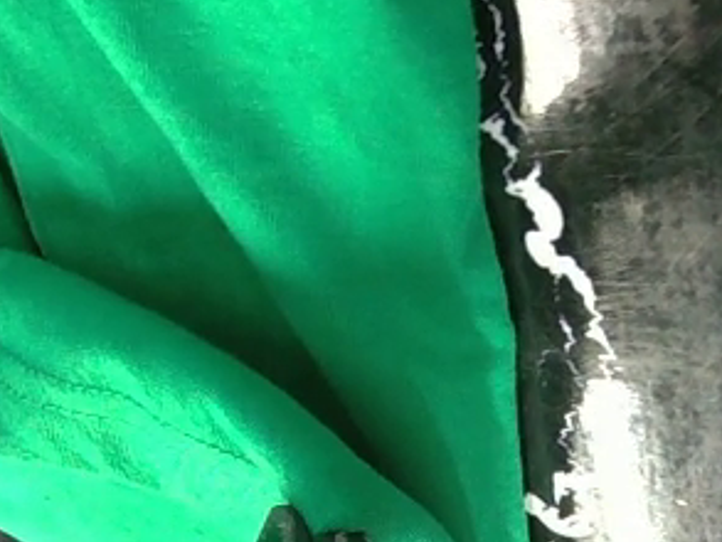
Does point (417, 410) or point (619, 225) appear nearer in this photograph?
point (619, 225)

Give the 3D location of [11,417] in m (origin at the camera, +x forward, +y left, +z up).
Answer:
(0.175, 0.065, -0.027)

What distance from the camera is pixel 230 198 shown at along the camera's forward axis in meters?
0.160

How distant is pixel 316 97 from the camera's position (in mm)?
145

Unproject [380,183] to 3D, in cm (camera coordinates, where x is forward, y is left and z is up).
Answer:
(15.1, -0.3, 1.3)

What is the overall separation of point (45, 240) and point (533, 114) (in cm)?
10.3

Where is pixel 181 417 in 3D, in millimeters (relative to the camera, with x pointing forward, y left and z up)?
(157, 30, -24)

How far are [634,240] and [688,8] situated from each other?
0.120 feet

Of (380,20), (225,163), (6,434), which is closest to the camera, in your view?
(380,20)

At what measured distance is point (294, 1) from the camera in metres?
0.137

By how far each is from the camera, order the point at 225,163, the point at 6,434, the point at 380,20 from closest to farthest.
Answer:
the point at 380,20, the point at 225,163, the point at 6,434

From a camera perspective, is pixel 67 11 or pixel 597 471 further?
pixel 597 471

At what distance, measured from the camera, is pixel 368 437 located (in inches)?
6.97

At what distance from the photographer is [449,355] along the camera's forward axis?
0.166 metres

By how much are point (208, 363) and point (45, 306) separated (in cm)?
3.6

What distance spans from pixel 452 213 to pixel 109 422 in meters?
0.069

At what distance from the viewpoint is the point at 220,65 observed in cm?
14.9

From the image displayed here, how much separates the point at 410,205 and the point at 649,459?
0.068 meters

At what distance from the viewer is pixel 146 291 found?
0.619ft

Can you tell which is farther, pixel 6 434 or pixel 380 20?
pixel 6 434

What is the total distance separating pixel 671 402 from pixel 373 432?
53 mm

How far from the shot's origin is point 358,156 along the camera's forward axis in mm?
149

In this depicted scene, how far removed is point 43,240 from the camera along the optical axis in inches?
7.66
